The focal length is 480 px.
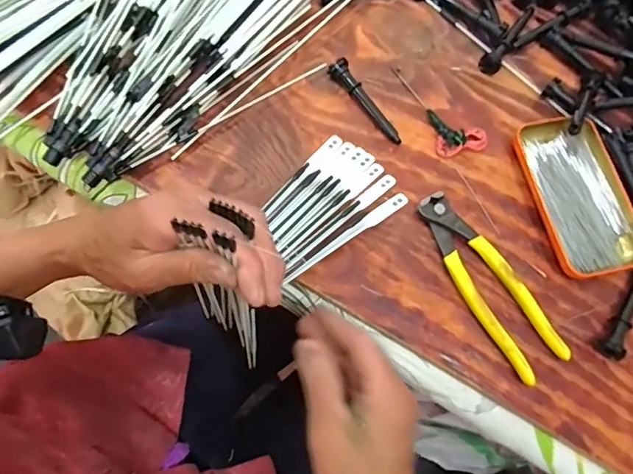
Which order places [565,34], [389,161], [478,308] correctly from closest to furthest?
[478,308] < [389,161] < [565,34]

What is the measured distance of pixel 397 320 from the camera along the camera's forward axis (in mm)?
389

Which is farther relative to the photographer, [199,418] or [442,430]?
[442,430]

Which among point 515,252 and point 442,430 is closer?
point 515,252

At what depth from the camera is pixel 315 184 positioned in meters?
0.404

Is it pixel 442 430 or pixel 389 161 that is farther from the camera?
pixel 442 430

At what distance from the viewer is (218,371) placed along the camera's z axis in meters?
0.524

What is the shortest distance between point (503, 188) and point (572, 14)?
0.212 meters

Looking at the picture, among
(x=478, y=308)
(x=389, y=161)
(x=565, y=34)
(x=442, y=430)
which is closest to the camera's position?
(x=478, y=308)

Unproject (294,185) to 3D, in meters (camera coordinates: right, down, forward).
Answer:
(-0.018, -0.043, 0.404)

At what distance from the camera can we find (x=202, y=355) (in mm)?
537

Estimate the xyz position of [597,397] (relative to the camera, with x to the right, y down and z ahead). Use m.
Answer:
(0.223, 0.127, 0.380)

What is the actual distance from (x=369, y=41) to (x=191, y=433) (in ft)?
1.424

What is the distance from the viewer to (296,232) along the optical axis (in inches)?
15.30

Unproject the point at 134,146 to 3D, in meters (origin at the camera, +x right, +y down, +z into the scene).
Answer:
(-0.149, -0.074, 0.393)

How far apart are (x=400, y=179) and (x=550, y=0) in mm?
266

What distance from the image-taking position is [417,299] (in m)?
0.396

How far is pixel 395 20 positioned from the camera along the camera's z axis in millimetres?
484

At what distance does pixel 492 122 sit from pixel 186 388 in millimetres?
416

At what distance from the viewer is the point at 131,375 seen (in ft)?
1.702

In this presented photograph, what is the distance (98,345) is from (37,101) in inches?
10.44

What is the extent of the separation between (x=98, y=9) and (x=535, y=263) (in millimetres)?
437

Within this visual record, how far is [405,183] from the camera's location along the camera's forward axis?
425 mm
